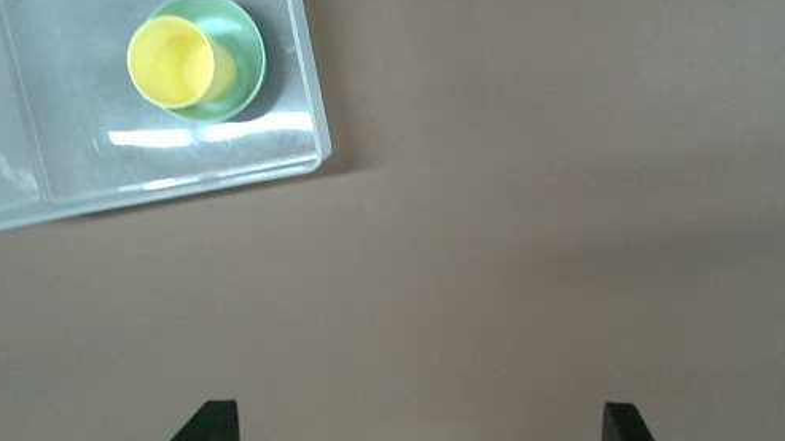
[request] depth from camera for the cup at 180,70
Use metres.
[reply] 0.565m
[request] Planning a pinch grasp on the cup at 180,70: how wide is it? Use metres.
[reply] 0.087m
